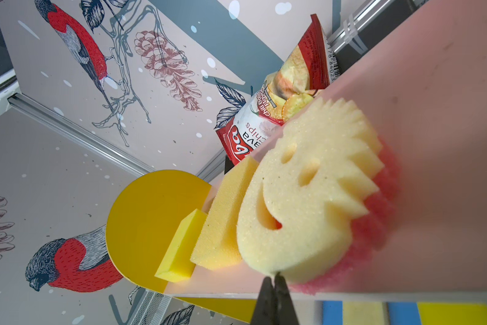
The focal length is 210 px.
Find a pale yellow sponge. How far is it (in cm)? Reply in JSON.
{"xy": [310, 185], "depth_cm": 10.2}
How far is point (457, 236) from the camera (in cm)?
7.7
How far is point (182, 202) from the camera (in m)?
0.40
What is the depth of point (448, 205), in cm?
8.4
